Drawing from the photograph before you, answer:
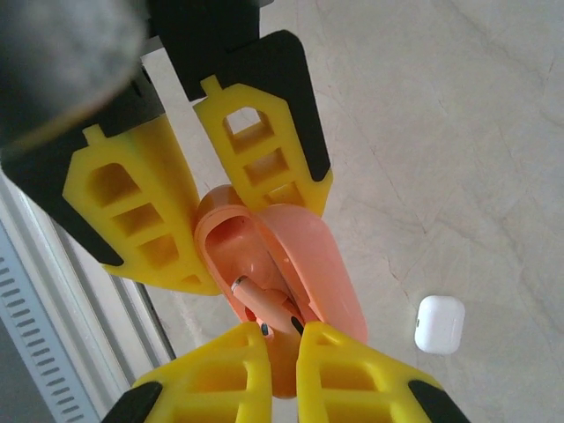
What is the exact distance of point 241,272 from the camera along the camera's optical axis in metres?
0.101

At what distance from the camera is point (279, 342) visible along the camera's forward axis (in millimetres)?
85

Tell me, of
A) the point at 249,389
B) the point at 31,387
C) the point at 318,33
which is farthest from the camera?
the point at 31,387

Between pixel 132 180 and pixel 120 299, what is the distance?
292mm

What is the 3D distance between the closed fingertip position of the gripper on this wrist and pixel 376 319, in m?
0.291

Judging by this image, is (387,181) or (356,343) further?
(387,181)

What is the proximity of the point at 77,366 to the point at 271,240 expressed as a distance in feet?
1.149

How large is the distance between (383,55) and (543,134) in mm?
181

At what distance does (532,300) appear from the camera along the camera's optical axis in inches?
14.39

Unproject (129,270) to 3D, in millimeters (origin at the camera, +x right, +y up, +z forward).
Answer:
(-40, -16, 93)

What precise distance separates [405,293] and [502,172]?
0.156 m

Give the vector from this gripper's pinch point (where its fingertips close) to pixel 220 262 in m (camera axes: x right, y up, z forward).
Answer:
(-0.018, 0.021, 0.006)

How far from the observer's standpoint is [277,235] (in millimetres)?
80

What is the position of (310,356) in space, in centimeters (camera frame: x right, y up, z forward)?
(0.7, -3.0, 7.2)

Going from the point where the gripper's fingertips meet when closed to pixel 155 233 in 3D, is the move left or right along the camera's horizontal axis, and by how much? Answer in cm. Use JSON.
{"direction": "left", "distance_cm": 3.3}

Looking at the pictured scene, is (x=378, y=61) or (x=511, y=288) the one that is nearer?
(x=378, y=61)

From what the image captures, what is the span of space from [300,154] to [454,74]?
318mm

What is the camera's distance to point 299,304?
0.306 ft

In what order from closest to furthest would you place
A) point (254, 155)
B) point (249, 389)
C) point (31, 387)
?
point (249, 389) < point (254, 155) < point (31, 387)

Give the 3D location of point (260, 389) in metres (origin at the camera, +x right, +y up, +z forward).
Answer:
(-0.003, -0.031, 0.061)

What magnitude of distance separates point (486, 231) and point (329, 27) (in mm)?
254

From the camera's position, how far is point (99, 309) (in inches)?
13.21

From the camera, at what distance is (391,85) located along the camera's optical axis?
32.7 cm

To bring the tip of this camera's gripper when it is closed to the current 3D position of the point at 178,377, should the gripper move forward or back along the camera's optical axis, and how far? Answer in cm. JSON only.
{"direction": "back", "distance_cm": 2.8}

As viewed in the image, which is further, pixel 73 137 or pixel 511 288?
pixel 511 288

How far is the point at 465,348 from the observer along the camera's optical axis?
36.7cm

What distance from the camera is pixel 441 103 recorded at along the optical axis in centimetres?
33.3
